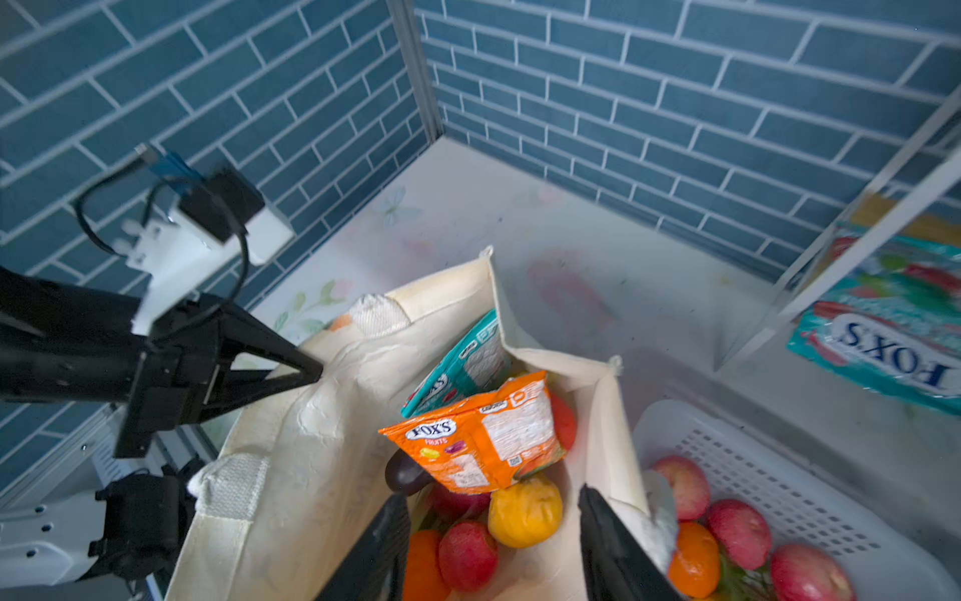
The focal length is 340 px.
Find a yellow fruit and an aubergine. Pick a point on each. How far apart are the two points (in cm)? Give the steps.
Yellow fruit: pixel (524, 512), depth ≈ 32.4 cm
Aubergine: pixel (406, 476), depth ≈ 33.3 cm
Gap in the image plane ≈ 11.9 cm
Depth gap = 33.3 − 32.4 = 0.9 cm
Straight-line distance = √(gap in the image plane² + depth gap²) = √(11.9² + 0.9²) = 11.9 cm
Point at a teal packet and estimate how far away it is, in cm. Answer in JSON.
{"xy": [466, 364], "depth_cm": 34.4}
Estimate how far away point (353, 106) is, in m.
0.665
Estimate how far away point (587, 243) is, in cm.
60.7
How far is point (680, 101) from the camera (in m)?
0.460
